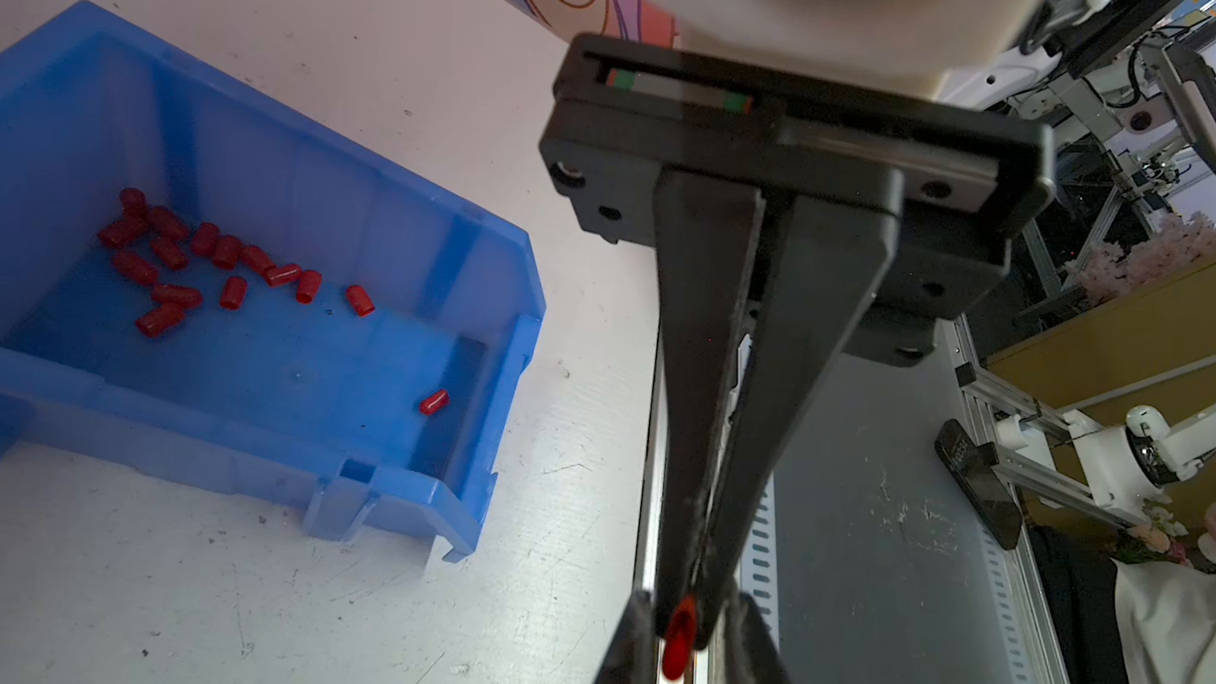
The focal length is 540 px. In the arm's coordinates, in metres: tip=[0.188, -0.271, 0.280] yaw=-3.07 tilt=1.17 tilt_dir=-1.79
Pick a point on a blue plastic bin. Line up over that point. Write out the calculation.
Blue plastic bin: at (266, 401)
Where the gripper would land: (677, 624)
Error right in the image ~ -0.100 m
Error up in the image ~ 0.123 m
Image right, in the arm's axes = (cos(yaw), sin(yaw)) = (cos(-3.07), sin(-3.07)) = (-0.997, -0.072)
Image up, in the arm's axes = (-sin(yaw), cos(yaw)) = (0.072, -0.997)
Move = error right * image right + error up * image up = -0.100 * (-0.997, -0.072) + 0.123 * (0.072, -0.997) = (0.109, -0.115) m
New position = tip + move = (0.188, -0.271) + (0.109, -0.115) = (0.297, -0.386) m
Distance to move = sqrt(0.109**2 + (-0.115)**2) = 0.158 m
Lined up to begin with (within 0.02 m)? 0.158 >= 0.02, so no
